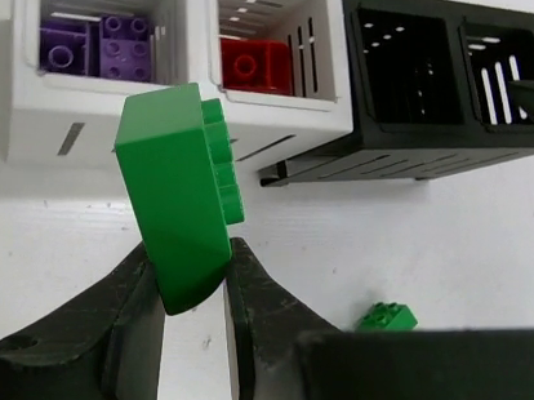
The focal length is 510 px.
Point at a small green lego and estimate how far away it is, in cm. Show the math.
Location: (387, 316)
Edges: (364, 316), (413, 315)
Size in the image = √((413 - 364)² + (316 - 315)²) = 49 px
Actual size ≈ 3.9 cm
Depth = focal length × actual size / size in the image = 510 × 3.9 / 49 = 40.6 cm
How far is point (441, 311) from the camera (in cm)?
46.7
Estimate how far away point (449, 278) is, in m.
0.478
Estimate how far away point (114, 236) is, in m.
0.362
